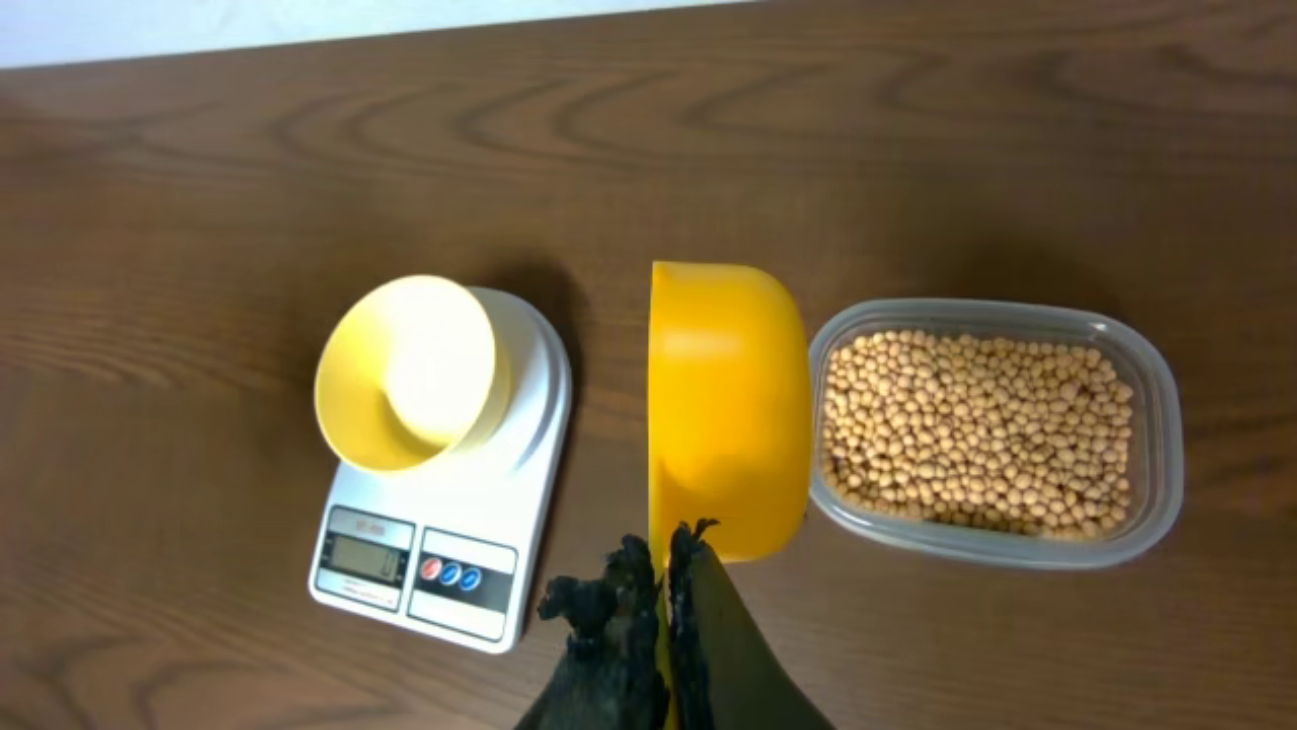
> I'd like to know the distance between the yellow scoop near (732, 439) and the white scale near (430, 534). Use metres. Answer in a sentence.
The Euclidean distance from the yellow scoop near (732, 439) to the white scale near (430, 534) measures 0.347 m.
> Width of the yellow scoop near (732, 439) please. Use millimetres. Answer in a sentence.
To fit around the yellow scoop near (732, 439), the fingers should spread 28 mm.
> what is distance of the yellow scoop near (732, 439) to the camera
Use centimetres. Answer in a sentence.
The range from the camera to the yellow scoop near (732, 439) is 11.0 cm.
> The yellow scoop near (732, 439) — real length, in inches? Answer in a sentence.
The span of the yellow scoop near (732, 439) along its longest direction is 2.1 in.
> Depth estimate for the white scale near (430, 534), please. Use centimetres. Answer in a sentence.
The camera sees the white scale near (430, 534) at a depth of 40.9 cm.
